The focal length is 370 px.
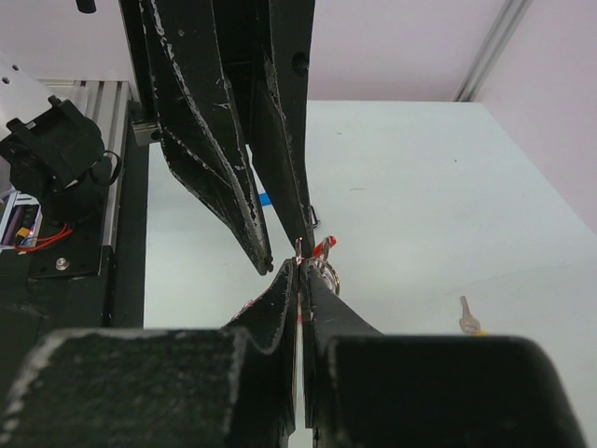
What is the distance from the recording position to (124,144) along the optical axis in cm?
56.7

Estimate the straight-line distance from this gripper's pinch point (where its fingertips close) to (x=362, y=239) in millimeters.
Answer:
377

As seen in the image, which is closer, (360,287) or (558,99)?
(360,287)

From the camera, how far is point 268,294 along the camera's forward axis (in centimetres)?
10.5

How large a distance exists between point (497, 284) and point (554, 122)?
348 millimetres

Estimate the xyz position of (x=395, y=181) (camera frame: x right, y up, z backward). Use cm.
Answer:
(15.2, 7.4, -60.1)

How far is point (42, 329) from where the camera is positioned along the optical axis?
37.4 cm

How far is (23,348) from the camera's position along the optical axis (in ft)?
1.179

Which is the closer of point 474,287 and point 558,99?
point 474,287

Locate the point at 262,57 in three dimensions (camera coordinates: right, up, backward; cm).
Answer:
(-1.6, 6.8, -14.7)

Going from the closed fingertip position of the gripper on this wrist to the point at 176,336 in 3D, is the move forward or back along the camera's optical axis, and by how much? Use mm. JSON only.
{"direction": "back", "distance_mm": 115}

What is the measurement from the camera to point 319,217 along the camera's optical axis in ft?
1.735

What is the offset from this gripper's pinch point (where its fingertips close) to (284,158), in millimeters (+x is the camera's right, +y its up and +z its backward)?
(-6, 45, -3)

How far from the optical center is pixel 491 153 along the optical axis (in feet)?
2.265

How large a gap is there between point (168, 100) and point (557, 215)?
0.667 metres

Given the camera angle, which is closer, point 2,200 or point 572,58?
point 2,200

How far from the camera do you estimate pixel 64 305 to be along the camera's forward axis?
0.393m

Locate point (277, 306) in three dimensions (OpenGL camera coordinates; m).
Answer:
(-0.007, -0.021, -0.095)

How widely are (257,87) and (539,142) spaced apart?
69.6cm

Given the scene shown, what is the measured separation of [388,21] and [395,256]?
1.491ft

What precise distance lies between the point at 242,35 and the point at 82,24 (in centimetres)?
58.7

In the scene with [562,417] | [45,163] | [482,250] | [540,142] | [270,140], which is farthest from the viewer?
[540,142]

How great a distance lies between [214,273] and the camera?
1.471 feet

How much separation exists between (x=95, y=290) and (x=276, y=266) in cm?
21.0

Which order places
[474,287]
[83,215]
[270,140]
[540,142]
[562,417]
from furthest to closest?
1. [540,142]
2. [474,287]
3. [83,215]
4. [270,140]
5. [562,417]

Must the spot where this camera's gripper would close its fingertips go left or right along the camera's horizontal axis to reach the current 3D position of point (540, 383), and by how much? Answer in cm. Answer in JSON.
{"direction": "right", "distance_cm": 2.2}

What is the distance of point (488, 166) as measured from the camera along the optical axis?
2.179ft
